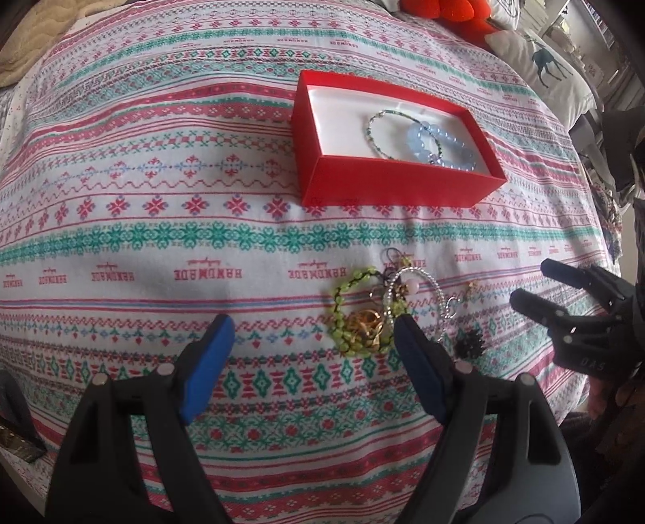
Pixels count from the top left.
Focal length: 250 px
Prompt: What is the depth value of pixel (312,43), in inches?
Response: 9.3 inches

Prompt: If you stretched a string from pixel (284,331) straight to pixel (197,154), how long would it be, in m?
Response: 0.139 meters

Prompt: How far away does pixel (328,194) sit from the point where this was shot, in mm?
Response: 167 millimeters

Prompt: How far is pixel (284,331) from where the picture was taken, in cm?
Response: 14.4 centimeters

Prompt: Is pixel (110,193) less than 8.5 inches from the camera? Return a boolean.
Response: true

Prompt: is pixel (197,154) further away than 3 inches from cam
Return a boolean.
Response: true

